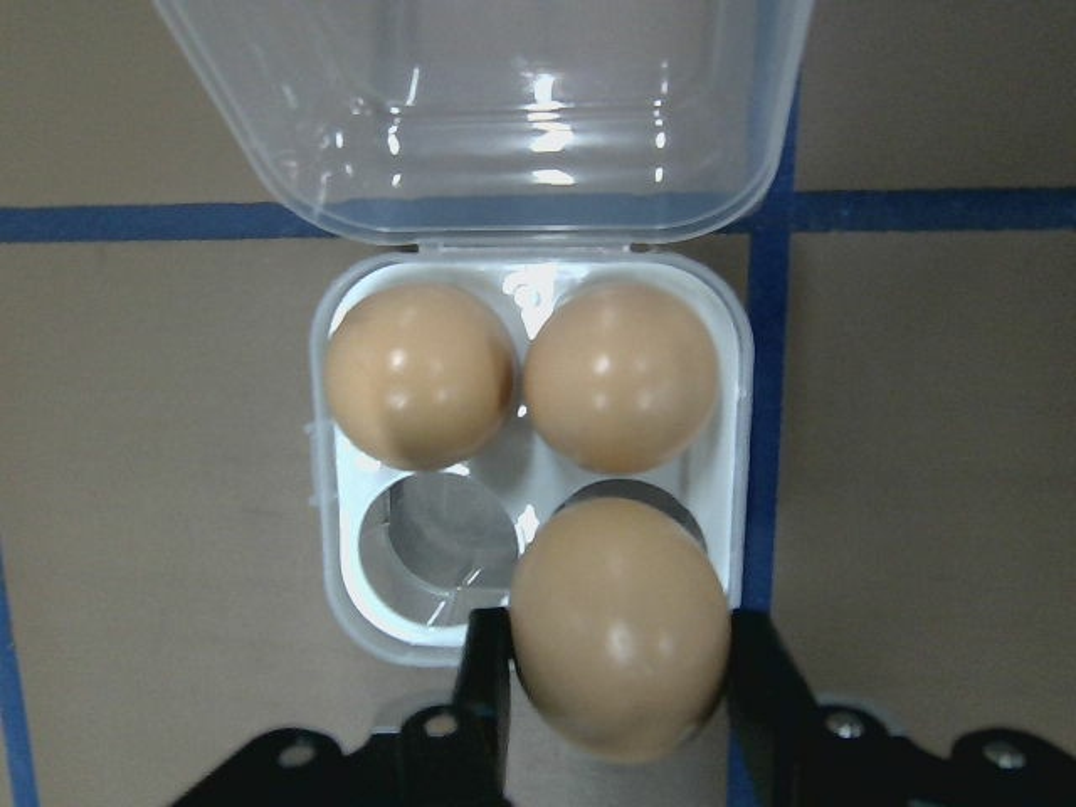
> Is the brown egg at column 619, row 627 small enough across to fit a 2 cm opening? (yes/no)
No
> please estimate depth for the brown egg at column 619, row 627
13.2 cm
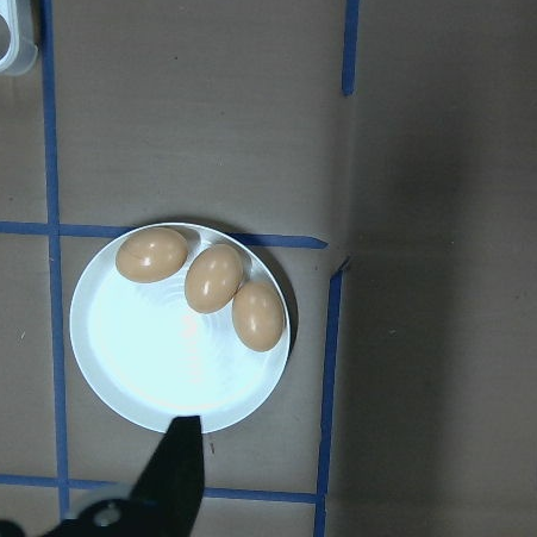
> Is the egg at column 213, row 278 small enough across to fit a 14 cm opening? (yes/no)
Yes
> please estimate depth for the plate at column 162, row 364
47.3 cm
